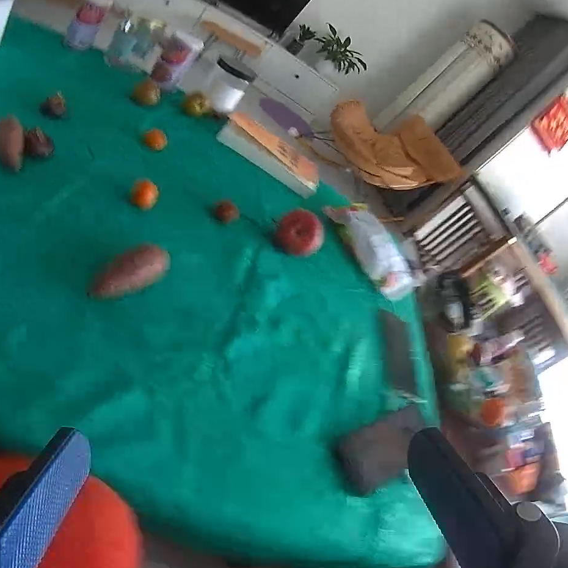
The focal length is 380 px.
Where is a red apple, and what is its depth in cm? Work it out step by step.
Position in the image: (300, 233)
Edge pixels: (276, 226), (324, 238)
Size in the image = √((324 - 276)² + (238 - 226)²) = 49 px
Actual size ≈ 7.1 cm
Distance from the camera = focal length · actual size / size in the image = 380 · 7.1 / 49 = 55.1 cm
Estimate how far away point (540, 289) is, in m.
1.767
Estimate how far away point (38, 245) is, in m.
0.316
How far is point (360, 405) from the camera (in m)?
0.458
